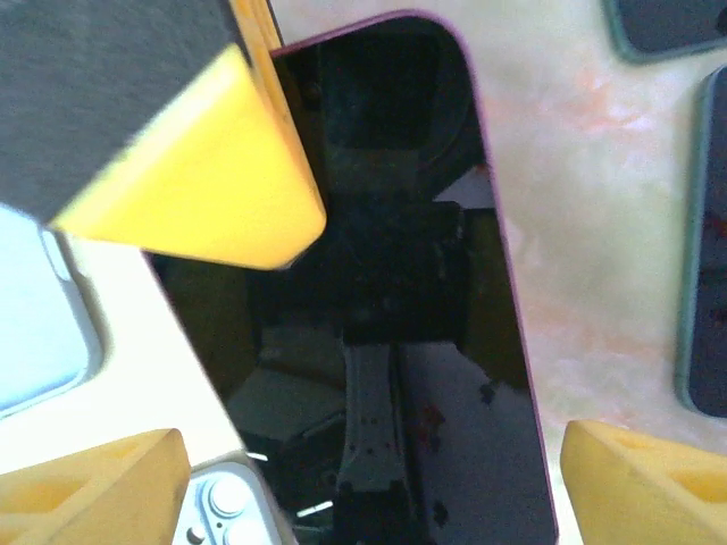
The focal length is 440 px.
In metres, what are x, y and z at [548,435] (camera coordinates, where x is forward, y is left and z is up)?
(0.181, -0.075, -0.067)

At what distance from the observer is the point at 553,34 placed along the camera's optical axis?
0.635 feet

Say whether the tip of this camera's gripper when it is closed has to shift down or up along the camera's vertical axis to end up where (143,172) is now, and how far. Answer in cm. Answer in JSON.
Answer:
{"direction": "up", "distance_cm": 4.9}

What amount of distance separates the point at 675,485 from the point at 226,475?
15.9 centimetres

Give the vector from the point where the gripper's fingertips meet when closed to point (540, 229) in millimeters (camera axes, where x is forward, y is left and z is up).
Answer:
(94, -72, 55)

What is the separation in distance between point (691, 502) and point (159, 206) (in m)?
0.084

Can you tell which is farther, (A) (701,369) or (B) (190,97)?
(A) (701,369)

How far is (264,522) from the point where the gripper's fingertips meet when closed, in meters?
0.112

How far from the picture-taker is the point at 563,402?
182mm

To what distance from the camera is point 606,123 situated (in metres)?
0.191

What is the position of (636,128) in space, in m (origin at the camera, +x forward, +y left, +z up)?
(0.191, -0.118, 0.063)

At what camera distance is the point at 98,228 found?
2.33 inches

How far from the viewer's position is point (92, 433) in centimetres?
18.0

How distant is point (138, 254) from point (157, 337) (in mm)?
36

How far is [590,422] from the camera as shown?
0.087 m

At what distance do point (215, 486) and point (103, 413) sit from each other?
0.055m

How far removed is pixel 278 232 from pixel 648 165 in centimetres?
18.2

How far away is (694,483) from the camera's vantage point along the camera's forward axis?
71 mm

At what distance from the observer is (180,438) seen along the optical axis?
0.091 meters

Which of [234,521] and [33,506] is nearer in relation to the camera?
[33,506]

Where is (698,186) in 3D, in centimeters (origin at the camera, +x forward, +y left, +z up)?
(18.1, -13.7, 3.6)

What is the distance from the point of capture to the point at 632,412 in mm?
182

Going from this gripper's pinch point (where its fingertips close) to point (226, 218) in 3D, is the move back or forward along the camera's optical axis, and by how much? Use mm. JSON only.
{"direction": "back", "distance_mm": 24}

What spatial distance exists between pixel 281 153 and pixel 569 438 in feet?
0.260
